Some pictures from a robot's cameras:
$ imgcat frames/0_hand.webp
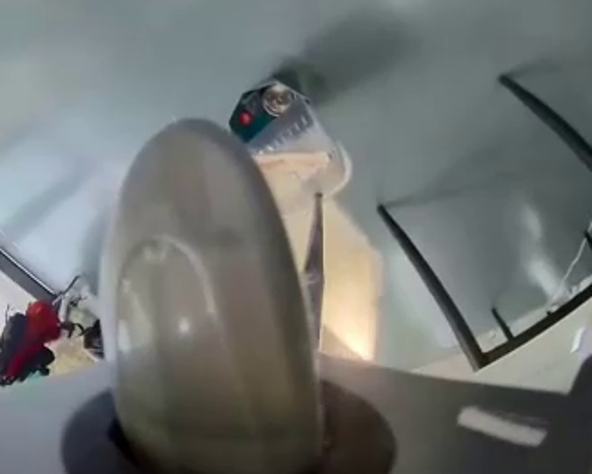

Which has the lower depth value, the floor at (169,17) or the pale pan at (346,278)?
floor
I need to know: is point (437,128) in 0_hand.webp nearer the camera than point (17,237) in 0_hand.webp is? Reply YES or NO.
YES.
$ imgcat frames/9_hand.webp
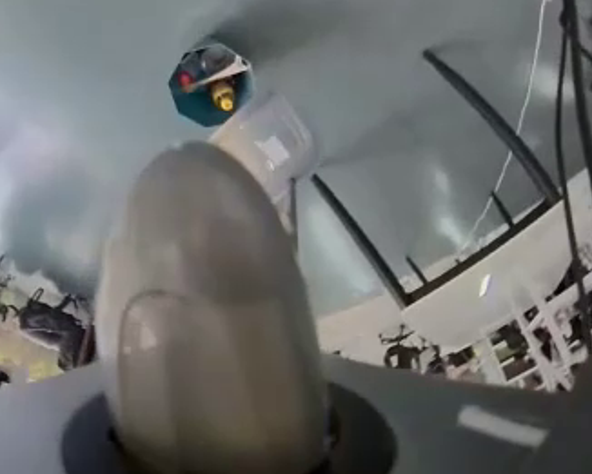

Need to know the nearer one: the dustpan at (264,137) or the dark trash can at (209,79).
dark trash can
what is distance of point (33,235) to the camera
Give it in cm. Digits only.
111
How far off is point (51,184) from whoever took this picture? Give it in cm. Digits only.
91
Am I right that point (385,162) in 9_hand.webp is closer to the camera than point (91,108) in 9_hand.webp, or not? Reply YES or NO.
NO.
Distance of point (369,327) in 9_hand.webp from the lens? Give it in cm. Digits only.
323
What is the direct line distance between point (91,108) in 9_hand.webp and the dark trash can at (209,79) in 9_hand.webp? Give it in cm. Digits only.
50
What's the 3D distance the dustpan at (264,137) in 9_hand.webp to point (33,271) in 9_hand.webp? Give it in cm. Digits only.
185
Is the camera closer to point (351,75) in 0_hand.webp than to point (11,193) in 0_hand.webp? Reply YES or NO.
YES.
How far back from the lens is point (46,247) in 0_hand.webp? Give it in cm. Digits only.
140
